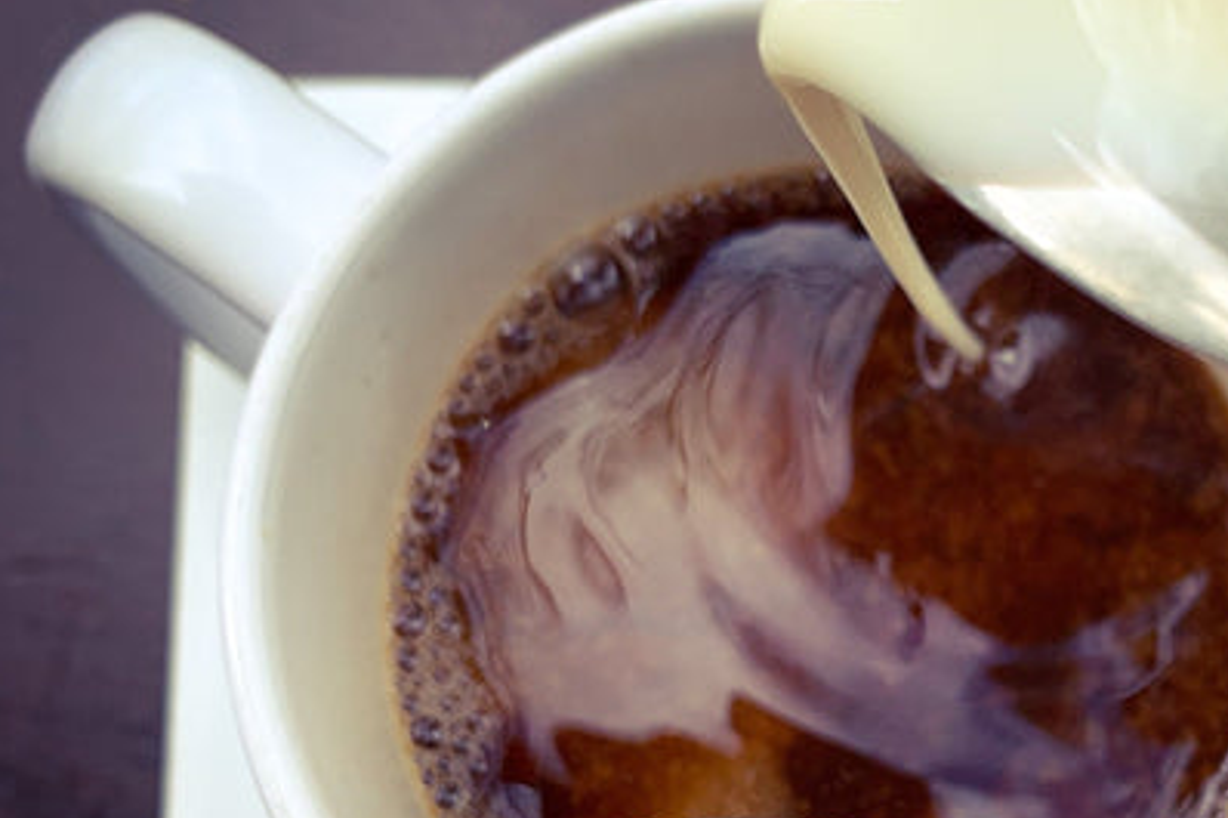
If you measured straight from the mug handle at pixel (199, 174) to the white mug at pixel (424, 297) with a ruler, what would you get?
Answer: 0.019 m
